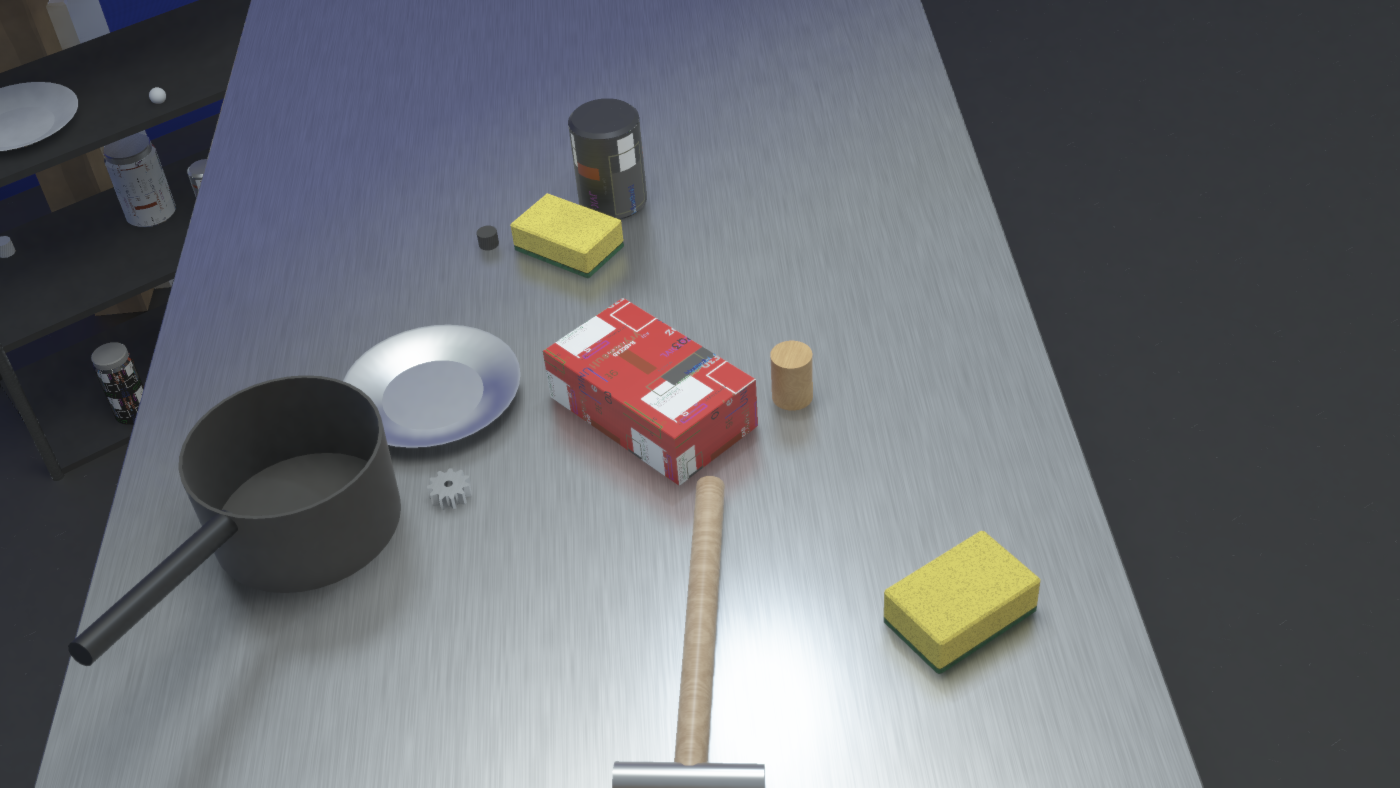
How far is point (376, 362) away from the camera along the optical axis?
1.506 meters

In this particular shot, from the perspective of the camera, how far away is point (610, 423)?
1.412 meters

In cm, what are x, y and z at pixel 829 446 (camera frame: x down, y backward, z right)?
(4.7, -140.5, 11.6)

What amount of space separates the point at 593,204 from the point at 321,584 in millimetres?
538

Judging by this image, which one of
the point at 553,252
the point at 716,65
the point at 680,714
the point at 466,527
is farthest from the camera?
the point at 716,65

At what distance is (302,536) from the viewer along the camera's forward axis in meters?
1.272

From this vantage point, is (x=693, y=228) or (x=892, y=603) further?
(x=693, y=228)

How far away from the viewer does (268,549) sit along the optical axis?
1277 mm

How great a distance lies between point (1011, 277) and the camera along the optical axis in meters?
1.563

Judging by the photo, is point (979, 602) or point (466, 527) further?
point (466, 527)

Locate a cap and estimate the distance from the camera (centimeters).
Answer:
(487, 238), 163.6 centimeters

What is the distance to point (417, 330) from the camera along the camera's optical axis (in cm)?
153.1

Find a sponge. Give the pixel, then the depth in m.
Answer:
(567, 235), 1.600 m

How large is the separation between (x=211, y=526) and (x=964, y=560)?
599 mm

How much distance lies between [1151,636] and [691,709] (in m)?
1.382

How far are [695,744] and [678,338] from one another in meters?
0.419

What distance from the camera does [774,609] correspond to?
1.272m

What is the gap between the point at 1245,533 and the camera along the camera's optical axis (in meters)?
2.503

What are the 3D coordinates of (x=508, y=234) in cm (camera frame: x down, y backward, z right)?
(-17.0, -166.6, -20.4)
